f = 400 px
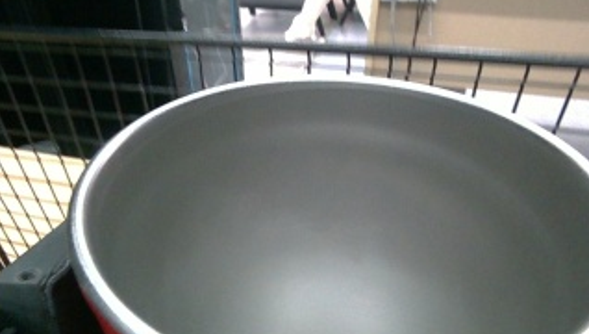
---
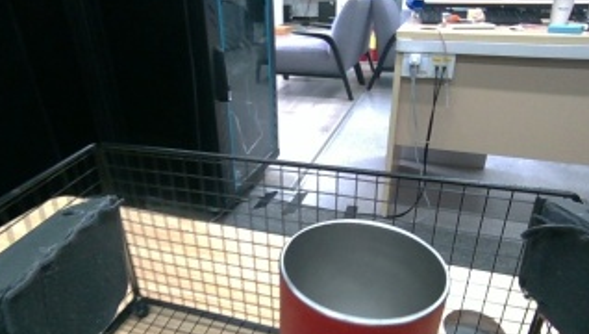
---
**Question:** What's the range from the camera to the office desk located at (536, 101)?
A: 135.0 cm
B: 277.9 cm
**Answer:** A: 135.0 cm

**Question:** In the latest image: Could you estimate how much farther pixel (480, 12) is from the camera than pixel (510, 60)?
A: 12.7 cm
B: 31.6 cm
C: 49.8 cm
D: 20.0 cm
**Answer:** D: 20.0 cm

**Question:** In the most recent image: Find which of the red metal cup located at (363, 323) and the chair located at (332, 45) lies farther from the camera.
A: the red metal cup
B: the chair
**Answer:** B: the chair

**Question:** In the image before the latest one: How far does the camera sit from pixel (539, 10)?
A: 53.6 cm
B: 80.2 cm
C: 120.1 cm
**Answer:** C: 120.1 cm

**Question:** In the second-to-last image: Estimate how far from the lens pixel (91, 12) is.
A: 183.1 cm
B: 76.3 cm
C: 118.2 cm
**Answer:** C: 118.2 cm

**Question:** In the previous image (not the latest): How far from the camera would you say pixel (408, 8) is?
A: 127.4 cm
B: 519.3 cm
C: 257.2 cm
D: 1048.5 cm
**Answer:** A: 127.4 cm

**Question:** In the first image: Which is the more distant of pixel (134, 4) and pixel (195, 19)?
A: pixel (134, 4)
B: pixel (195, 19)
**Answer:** B: pixel (195, 19)

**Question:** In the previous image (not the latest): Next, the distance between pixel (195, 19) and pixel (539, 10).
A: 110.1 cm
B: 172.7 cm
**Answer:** A: 110.1 cm

